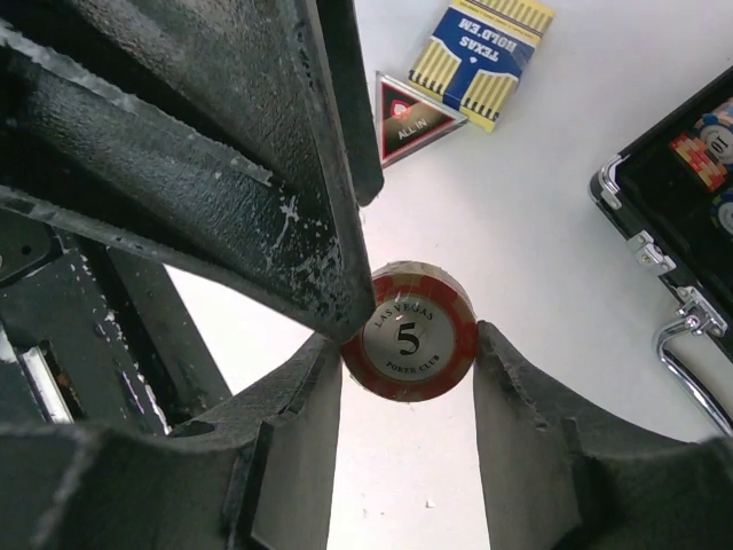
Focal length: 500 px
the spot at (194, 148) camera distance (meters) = 0.086
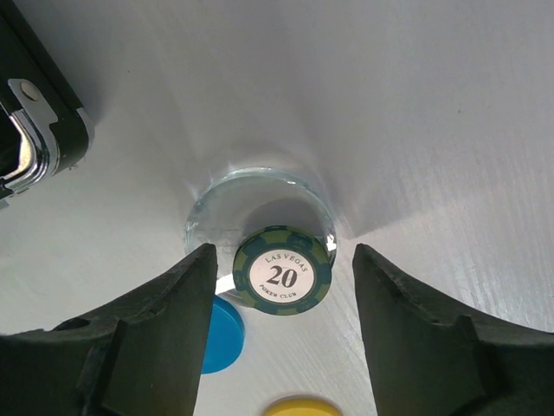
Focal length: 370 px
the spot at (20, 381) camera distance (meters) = 0.045
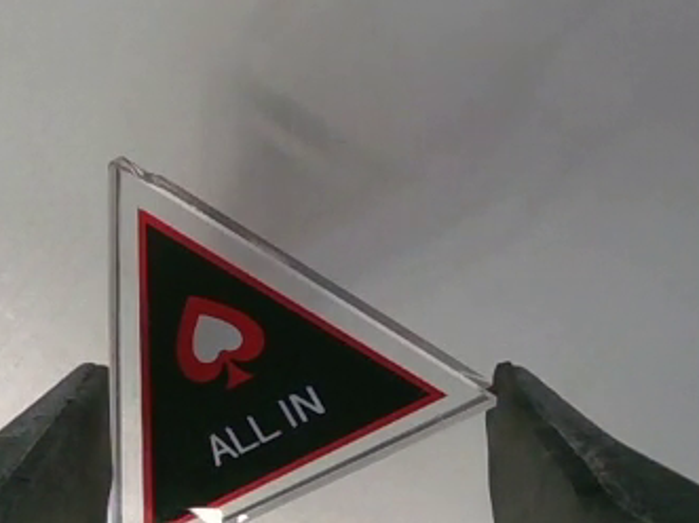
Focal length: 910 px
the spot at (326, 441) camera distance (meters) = 0.143
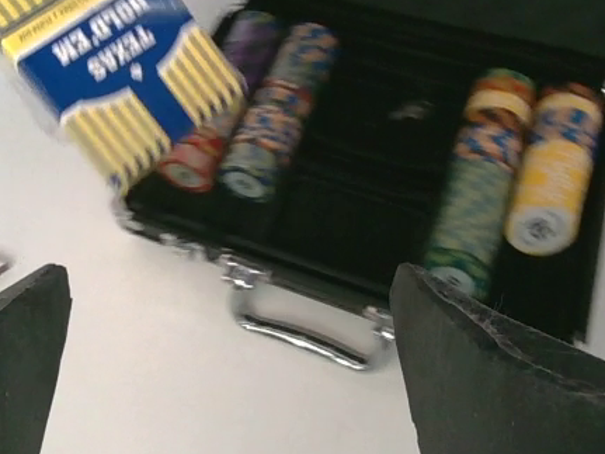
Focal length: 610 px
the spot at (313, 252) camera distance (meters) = 0.406
